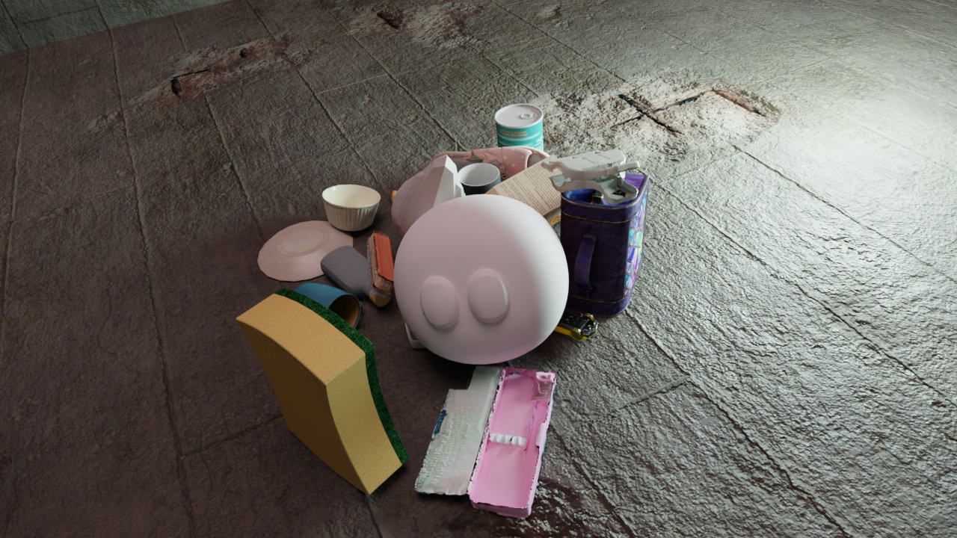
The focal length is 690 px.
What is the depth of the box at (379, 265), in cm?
122.3
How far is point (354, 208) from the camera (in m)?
1.35
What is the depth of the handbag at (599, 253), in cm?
114.4
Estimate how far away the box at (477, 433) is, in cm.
96.6
